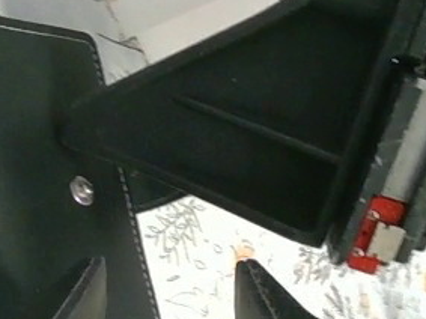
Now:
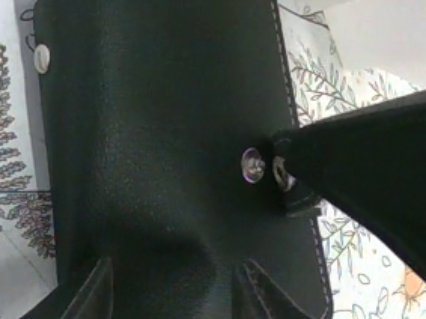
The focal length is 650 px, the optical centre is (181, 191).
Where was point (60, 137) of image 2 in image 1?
out of view
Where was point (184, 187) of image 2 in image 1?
[30, 184]
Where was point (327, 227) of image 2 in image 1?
[162, 222]
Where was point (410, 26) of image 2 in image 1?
hidden
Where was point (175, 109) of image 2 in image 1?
[15, 118]
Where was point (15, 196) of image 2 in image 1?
out of view
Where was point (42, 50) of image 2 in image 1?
out of view
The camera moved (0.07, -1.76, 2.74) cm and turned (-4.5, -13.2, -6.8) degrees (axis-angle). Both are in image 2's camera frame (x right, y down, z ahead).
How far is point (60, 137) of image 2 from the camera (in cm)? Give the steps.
In image 1: out of view, so can't triangulate
Estimated depth ≈ 14.3 cm
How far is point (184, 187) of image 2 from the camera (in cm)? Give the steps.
In image 1: (30, 184)
Lens distortion: small
With the camera's turn undone = (30, 184) rotated by (4.5, 13.2, 6.8) degrees = (187, 125)
Disparity in y = 125 - 187 = -62 px
Pixels from centre = 125 - 191 = -66 px
Depth = (focal length · move down - pixels from centre · move ahead) / disparity = (650 · (-1.76) - (-66) · 2.74) / (-62) = (-1144 - (-180.84)) / (-62) = -963.16 / (-62) = 15.5 cm
